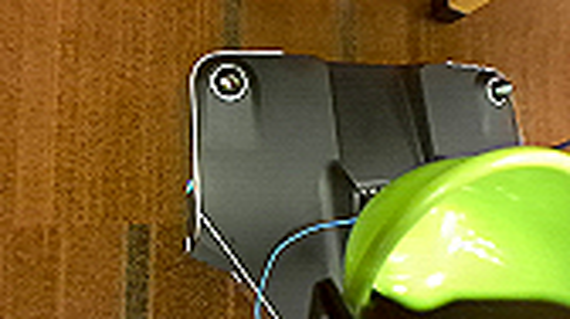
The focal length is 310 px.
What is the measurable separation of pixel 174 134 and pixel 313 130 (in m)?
0.373

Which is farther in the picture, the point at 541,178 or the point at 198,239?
the point at 198,239

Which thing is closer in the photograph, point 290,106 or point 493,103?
point 290,106

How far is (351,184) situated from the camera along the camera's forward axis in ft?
1.505

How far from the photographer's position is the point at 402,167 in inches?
22.02

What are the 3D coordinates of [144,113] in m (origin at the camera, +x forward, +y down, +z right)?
(0.701, -0.105, -0.320)

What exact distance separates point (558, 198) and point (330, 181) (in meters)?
0.360

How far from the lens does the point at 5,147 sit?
24.73 inches

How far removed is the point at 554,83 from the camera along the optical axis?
111.7 centimetres

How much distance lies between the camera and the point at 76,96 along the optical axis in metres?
0.668

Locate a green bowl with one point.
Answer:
(459, 229)

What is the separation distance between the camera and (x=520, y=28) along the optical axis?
107.9 cm

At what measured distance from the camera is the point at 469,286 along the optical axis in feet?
0.459

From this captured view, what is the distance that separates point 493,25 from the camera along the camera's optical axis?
104.2 cm

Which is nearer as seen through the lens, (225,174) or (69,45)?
(225,174)

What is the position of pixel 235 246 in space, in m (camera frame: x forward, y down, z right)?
(0.437, 0.123, -0.070)

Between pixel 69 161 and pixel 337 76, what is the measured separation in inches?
23.13

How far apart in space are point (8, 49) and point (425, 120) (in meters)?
0.855
